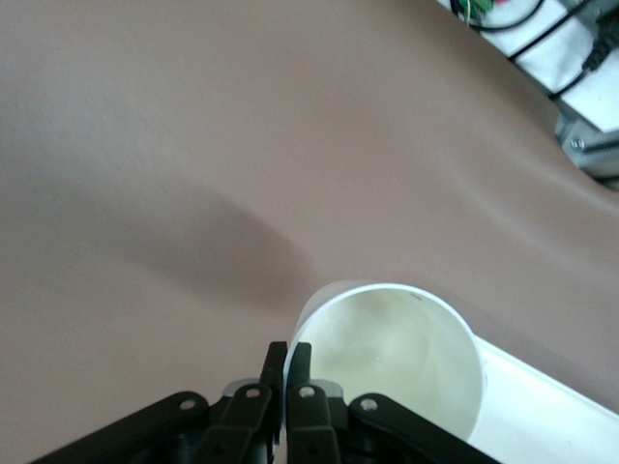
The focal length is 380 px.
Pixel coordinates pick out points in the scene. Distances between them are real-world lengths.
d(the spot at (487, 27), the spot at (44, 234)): 0.40 m
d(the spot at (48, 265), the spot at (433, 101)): 0.33 m
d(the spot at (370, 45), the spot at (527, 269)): 0.24 m
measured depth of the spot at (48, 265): 0.28 m
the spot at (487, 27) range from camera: 0.33 m
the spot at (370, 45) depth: 0.31 m
